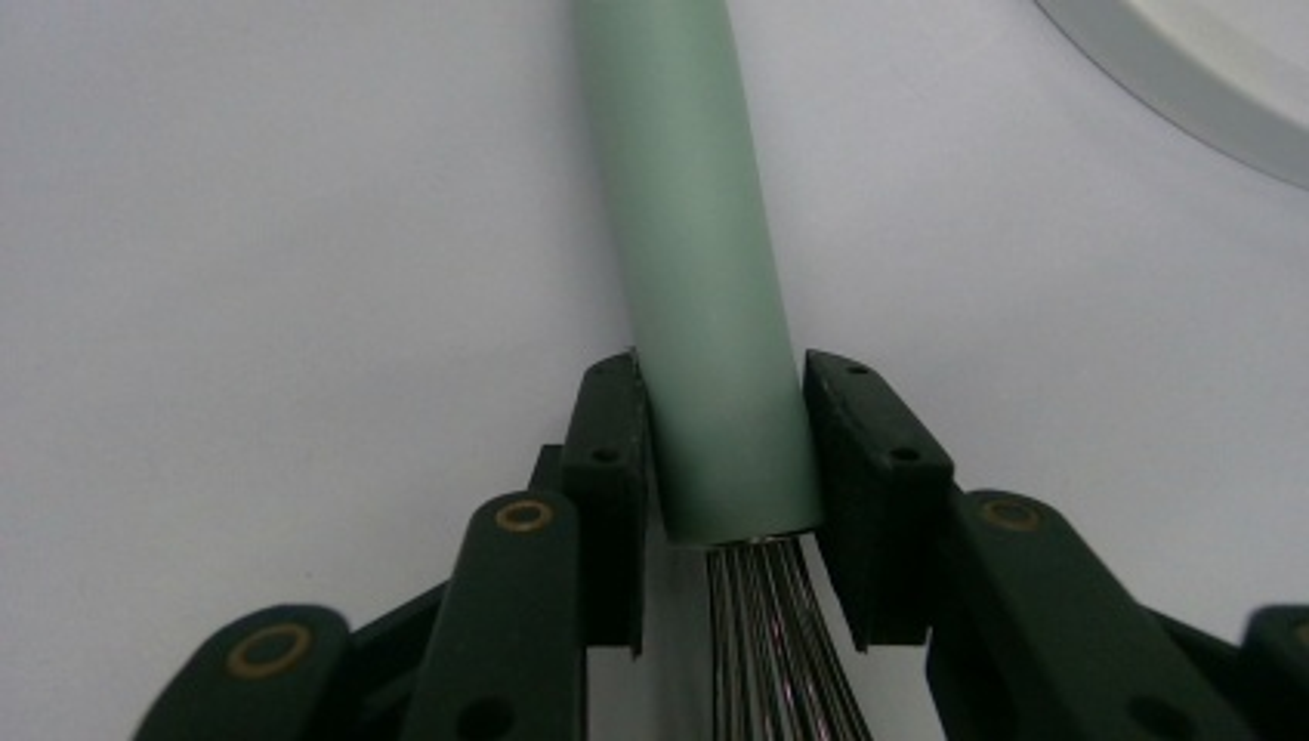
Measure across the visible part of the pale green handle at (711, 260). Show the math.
True size ~ 1.8 cm
Edge pixels: (626, 277), (769, 250)
Size in pixels = sqrt((769 - 626)**2 + (277 - 250)**2) = 146 px
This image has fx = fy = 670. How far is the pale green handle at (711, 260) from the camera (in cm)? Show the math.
Depth = focal length * true size / size in pixels = 670 * 1.8 / 146 = 8.3 cm
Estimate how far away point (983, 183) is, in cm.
12.1
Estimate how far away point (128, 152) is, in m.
0.112
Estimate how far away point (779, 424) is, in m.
0.080
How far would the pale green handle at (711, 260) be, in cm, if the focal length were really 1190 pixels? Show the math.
Depth = focal length * true size / size in pixels = 1190 * 1.8 / 146 = 14.7 cm
